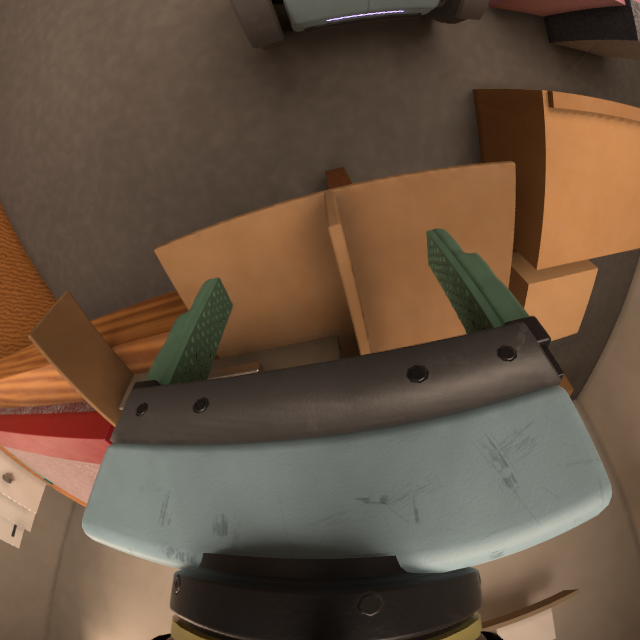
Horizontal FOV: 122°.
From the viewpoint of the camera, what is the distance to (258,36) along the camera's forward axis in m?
0.408

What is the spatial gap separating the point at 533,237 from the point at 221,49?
1029 millimetres

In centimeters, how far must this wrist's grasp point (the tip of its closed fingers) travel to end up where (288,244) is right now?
9.7

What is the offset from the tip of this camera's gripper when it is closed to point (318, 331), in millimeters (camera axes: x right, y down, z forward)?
(-3, 37, 146)

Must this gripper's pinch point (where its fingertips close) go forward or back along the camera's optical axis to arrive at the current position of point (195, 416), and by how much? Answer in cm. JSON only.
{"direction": "back", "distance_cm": 8.6}

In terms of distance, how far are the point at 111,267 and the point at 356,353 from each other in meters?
1.179

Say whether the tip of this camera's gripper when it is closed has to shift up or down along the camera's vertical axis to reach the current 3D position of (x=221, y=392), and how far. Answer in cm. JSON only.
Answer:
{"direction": "down", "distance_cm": 4.4}

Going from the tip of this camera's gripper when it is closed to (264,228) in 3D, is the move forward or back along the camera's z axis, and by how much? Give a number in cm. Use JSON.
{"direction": "forward", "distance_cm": 7.7}

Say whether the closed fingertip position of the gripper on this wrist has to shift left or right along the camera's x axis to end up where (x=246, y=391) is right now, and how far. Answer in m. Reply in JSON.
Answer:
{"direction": "left", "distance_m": 0.019}

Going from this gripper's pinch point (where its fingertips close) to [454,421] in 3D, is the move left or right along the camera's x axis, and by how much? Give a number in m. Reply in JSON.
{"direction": "right", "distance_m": 0.022}

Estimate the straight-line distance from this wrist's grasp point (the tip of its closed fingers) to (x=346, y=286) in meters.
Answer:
0.032

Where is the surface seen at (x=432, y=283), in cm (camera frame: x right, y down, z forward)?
(10.4, -3.4, 26.2)

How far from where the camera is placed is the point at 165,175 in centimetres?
82.4

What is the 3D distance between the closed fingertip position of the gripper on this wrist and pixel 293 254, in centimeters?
9.9

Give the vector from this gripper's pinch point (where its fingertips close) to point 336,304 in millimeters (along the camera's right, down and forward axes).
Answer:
(14, 12, 125)

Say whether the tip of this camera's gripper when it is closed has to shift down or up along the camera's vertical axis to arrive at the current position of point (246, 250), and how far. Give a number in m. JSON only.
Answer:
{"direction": "up", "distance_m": 0.031}

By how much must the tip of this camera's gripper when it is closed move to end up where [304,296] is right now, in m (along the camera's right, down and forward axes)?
(-0.015, 0.005, 0.119)

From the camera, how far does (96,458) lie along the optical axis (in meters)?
0.377

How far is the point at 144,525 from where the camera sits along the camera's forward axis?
1.68 inches

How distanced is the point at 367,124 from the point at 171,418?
936mm
